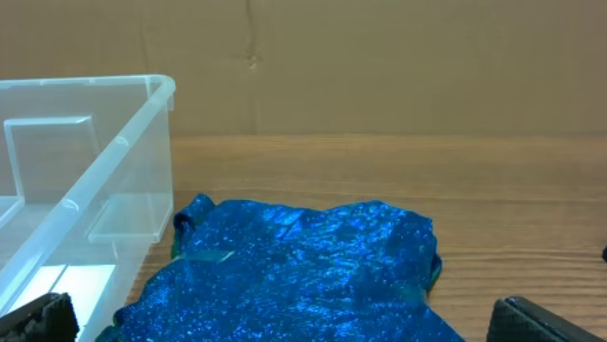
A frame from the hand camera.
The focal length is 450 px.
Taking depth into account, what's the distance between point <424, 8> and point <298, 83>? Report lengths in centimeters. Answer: 18.5
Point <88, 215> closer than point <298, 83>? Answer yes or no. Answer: Yes.
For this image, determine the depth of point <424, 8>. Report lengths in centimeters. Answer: 56.1
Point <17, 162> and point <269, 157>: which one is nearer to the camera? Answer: point <17, 162>
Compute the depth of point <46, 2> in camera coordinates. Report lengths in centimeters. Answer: 56.9
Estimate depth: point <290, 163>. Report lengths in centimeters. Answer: 56.5
